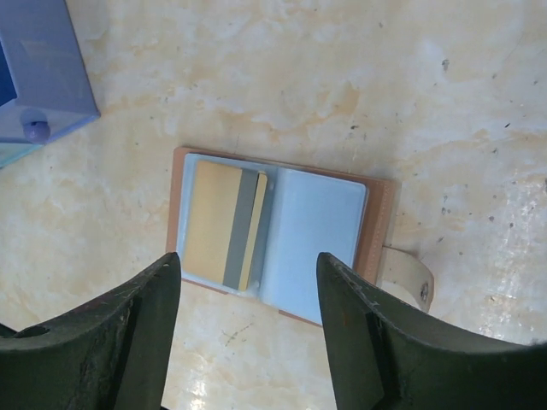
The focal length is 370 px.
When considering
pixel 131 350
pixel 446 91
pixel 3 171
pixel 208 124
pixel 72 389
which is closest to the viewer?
pixel 72 389

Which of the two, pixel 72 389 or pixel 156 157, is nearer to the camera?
pixel 72 389

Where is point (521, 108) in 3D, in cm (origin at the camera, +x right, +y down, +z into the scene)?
(13.3, -5.1, 20.2)

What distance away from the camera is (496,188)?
0.690 ft

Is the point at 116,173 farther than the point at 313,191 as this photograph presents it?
Yes

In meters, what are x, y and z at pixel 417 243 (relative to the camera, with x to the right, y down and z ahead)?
(0.088, 0.024, 0.229)

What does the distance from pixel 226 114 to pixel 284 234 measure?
9.7 cm

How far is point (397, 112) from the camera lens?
0.23m

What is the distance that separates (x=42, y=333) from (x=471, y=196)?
0.715ft

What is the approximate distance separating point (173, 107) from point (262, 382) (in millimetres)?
223

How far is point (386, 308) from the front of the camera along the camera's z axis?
8.9 centimetres

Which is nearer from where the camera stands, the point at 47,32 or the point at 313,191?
the point at 313,191

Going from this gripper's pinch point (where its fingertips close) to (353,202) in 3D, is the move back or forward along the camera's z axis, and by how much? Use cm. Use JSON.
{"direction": "forward", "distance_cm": 7.3}

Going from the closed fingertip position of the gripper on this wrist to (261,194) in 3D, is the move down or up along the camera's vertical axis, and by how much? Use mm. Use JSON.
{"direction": "up", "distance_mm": 29}

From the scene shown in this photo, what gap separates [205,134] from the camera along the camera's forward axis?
275 millimetres

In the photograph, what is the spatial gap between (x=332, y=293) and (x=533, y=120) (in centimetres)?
16.2

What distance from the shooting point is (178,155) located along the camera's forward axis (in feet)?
0.93

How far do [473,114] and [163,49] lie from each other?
0.22 meters

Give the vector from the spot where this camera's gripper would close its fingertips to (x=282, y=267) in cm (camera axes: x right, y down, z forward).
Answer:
(1.6, 2.0, 9.8)

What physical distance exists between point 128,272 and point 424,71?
275mm

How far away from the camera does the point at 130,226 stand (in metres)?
0.31

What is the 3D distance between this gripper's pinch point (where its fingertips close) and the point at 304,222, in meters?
0.09

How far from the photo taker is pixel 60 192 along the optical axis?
340 millimetres

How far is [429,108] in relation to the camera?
218 millimetres

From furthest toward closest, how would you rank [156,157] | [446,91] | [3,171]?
[3,171], [156,157], [446,91]

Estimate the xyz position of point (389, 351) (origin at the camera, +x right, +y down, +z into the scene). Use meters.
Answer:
(0.022, 0.028, 0.071)

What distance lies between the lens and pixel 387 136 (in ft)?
0.75
